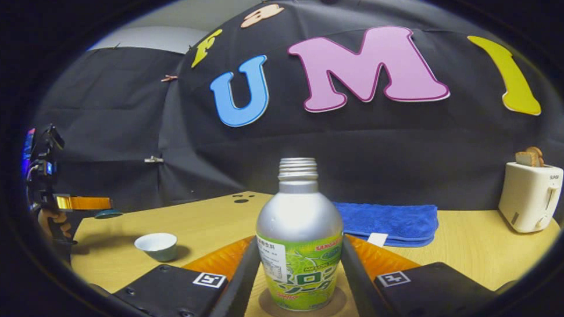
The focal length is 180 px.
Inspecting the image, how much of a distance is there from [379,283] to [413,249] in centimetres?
22.5

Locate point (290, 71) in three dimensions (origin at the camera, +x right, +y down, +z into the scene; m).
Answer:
(0.017, -0.293, 0.452)

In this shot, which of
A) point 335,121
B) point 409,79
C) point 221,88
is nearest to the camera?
point 409,79

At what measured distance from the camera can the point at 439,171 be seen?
287 mm

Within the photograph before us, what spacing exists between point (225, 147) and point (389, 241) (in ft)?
2.25

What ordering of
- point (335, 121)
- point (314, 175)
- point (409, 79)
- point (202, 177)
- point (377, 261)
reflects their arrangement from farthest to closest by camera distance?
point (202, 177), point (335, 121), point (409, 79), point (314, 175), point (377, 261)

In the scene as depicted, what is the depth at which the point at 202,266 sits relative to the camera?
3.19 inches

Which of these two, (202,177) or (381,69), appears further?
(202,177)

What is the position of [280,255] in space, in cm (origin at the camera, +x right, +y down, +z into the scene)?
(-0.2, 7.2, 10.0)

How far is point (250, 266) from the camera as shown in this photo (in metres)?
0.10

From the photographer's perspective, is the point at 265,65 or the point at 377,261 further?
the point at 265,65

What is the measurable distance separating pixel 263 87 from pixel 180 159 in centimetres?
52.2

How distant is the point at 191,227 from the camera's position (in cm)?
39.0

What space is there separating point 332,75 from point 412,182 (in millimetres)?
366

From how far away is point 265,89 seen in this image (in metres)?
0.52

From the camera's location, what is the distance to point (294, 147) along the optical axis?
0.53 metres

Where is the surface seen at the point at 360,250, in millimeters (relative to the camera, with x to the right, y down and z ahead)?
(56, 74, 100)

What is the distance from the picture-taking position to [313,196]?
0.389ft

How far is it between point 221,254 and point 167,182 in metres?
0.80

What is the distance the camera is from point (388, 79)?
1.018ft

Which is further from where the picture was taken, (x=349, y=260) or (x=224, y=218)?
(x=224, y=218)

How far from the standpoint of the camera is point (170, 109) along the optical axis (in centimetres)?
69.1

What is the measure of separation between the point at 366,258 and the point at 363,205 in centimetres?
35.0
